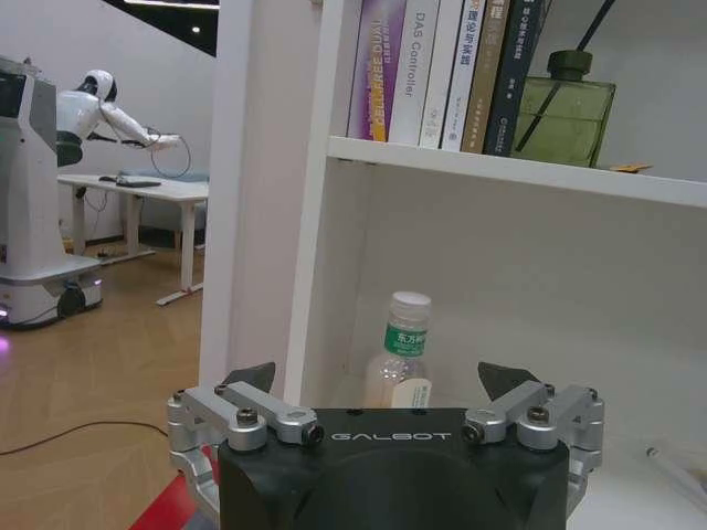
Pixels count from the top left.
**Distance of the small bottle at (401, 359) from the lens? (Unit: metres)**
Approximately 0.435 metres.

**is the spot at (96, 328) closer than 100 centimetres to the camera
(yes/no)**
No.

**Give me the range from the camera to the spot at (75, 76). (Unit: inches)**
Approximately 141.5 inches.

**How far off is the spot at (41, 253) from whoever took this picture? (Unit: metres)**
Approximately 2.295 metres.

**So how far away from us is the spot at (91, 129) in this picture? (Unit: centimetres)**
Approximately 255.1 centimetres.

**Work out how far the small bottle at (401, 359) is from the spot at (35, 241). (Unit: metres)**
Approximately 2.509 metres.

